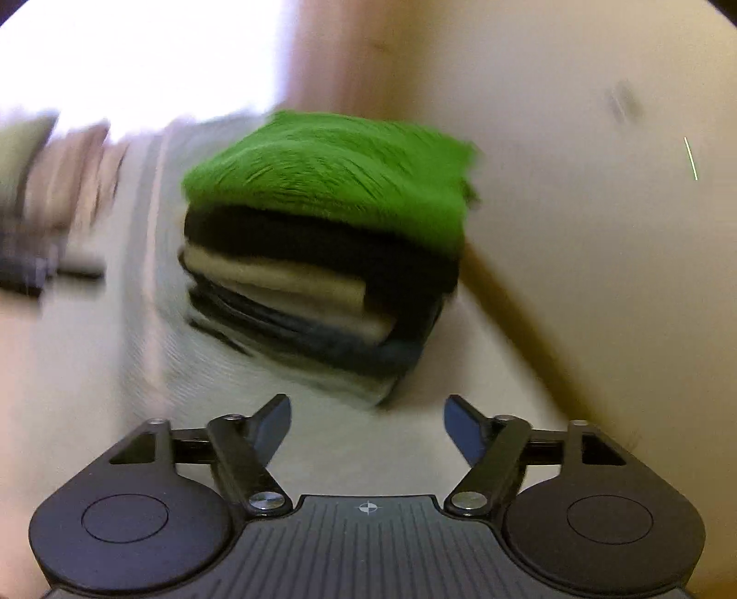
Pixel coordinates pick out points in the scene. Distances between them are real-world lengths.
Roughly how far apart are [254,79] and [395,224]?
175.1 centimetres

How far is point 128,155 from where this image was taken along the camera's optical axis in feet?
2.878

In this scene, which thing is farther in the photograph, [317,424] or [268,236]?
[317,424]

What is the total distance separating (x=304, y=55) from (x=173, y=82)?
0.709 metres

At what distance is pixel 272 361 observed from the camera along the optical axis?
51.8 centimetres

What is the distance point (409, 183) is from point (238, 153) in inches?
6.88

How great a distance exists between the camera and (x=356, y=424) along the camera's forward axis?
0.492 metres

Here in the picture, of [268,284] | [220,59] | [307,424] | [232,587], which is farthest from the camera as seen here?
[220,59]

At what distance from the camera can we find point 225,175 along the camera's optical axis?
287 millimetres

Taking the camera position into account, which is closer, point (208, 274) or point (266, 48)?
point (208, 274)

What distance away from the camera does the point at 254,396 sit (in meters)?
0.499

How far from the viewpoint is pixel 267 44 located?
4.143 feet

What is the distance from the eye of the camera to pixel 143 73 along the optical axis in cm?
109.1

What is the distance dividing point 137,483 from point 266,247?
0.293 meters

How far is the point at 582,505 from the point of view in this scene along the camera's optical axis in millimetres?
49

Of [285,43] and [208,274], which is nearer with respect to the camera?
[208,274]

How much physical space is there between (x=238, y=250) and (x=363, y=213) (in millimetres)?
146

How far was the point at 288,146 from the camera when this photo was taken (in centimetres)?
29.1

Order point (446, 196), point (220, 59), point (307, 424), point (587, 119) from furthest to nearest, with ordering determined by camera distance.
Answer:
point (220, 59)
point (587, 119)
point (307, 424)
point (446, 196)

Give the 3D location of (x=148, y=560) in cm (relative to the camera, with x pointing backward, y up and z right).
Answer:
(-3.6, -3.8, -3.4)

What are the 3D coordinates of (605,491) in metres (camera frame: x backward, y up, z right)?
(-0.050, -0.035, 0.051)

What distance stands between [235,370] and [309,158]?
36.8cm

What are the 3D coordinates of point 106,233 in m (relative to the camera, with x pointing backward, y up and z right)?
(-0.688, 0.236, -0.677)
